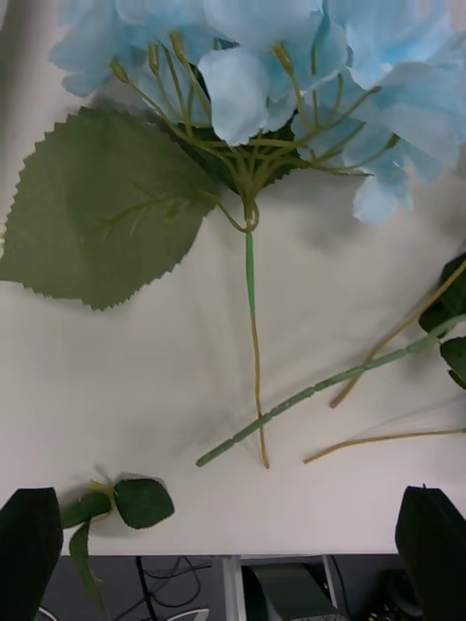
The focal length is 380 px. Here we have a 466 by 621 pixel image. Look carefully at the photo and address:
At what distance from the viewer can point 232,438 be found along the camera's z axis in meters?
0.257

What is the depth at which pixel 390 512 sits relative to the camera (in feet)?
1.234

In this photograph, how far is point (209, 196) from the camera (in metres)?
0.201

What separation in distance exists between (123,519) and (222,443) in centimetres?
8.6

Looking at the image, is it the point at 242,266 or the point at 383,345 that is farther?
the point at 383,345

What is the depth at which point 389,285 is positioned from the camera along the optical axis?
26.1cm

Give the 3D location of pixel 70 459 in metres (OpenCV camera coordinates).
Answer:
(-0.105, 0.097, 0.247)

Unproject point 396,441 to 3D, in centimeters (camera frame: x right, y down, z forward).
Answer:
(14.5, 11.5, 33.2)

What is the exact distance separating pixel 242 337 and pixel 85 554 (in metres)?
0.171

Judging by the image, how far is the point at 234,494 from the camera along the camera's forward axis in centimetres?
30.3

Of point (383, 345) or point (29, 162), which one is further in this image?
point (383, 345)

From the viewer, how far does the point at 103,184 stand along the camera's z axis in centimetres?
17.6

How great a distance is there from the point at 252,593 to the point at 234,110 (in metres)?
0.679

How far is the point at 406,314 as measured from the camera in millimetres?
276

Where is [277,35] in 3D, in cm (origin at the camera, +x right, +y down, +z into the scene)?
(1.4, -8.5, 11.6)

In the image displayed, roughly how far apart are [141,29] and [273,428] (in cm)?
25.0

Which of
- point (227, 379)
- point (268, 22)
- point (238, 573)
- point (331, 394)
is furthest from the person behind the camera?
point (238, 573)

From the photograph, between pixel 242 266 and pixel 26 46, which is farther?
pixel 242 266

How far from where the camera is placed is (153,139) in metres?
0.181

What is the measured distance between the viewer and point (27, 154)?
17.4cm

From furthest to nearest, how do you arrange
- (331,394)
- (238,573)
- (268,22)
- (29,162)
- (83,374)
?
(238,573) → (331,394) → (83,374) → (29,162) → (268,22)

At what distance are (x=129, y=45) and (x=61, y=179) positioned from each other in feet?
0.194

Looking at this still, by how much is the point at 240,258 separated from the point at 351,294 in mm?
84
